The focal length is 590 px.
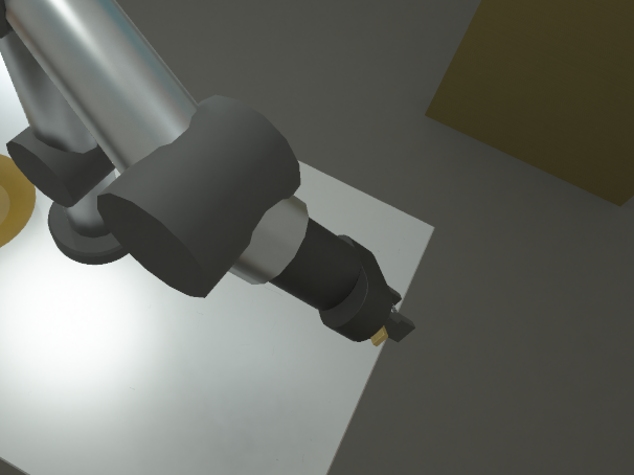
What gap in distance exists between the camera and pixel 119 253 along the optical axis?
0.830m

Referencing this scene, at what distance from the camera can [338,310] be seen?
1.567ft

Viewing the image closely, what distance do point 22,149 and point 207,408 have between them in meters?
0.391

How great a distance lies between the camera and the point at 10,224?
32.76 inches

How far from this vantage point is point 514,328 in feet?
6.097

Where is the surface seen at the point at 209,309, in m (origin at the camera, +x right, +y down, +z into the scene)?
(-0.152, 0.102, 0.834)

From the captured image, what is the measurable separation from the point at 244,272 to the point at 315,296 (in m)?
0.066

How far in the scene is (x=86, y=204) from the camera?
74.2 centimetres

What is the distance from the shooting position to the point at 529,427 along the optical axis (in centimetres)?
171.6

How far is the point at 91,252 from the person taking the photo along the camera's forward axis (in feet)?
2.648

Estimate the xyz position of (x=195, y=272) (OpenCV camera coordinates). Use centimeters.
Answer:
(-8.0, 2.3, 38.7)

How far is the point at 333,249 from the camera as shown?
46.2 centimetres

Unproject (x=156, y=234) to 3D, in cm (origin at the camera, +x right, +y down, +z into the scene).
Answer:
(-10.4, -0.2, 37.7)

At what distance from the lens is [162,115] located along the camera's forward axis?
0.400 meters
